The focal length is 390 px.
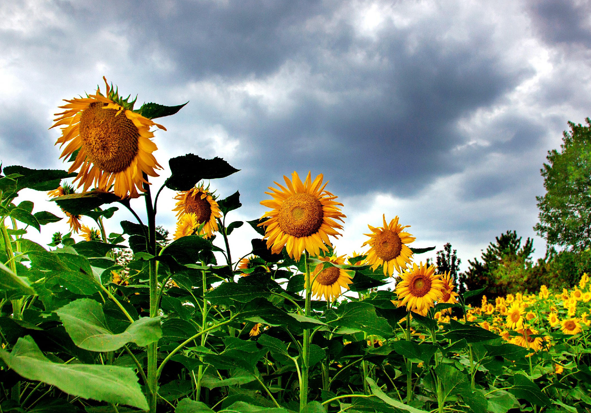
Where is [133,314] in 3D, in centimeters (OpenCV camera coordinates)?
(-48, 32, 118)

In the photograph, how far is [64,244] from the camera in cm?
209

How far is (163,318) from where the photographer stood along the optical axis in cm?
125

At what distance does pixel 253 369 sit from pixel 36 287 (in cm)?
77

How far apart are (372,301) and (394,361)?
367 mm

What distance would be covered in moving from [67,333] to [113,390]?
1.30 ft

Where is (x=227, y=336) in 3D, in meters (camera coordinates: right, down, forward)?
(-0.29, 0.55, 1.66)

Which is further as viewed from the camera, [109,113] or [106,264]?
[106,264]

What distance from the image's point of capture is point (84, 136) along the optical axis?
98 centimetres

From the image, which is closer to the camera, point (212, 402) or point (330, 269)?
point (212, 402)

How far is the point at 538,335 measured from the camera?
3.59 metres

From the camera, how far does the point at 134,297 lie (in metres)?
2.02

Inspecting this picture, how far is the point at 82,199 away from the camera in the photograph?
3.04ft

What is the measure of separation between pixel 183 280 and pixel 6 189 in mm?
602

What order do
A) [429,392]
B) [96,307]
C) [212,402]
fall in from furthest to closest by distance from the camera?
1. [429,392]
2. [212,402]
3. [96,307]

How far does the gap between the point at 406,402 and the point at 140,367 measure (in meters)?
1.44

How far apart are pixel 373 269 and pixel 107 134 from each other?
1.63 m

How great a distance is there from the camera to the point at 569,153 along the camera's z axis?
28904 millimetres

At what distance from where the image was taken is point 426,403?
2094mm

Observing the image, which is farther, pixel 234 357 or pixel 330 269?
pixel 330 269

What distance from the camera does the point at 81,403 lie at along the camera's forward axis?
50.3 inches

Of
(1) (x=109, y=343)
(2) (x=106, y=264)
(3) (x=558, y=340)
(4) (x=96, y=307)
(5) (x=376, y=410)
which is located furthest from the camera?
(3) (x=558, y=340)

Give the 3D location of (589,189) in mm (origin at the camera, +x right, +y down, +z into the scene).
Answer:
(20903, -1219, 27086)
